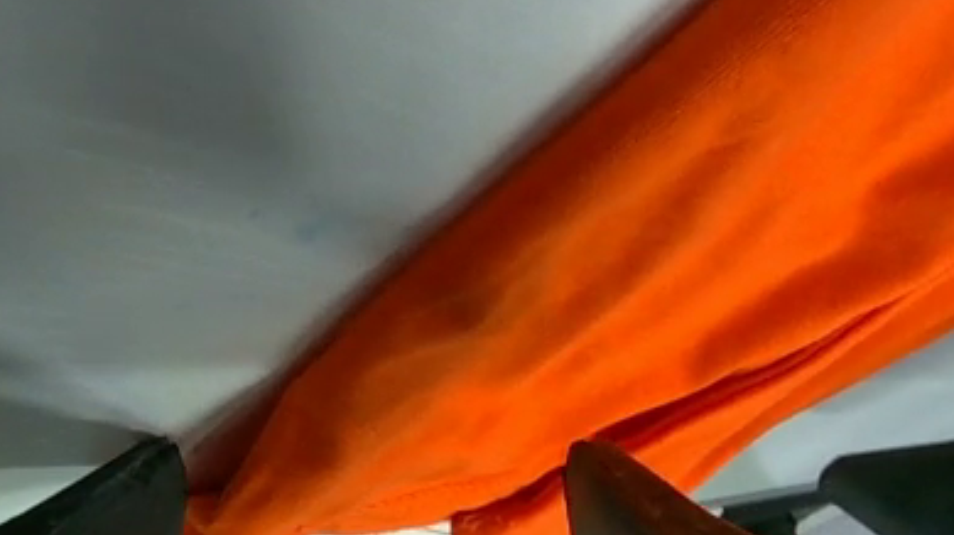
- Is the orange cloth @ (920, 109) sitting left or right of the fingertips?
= right
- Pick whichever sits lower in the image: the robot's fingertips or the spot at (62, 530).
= the spot at (62, 530)
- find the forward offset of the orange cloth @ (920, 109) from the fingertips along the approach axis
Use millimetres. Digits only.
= 22
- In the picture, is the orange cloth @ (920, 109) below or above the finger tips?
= above
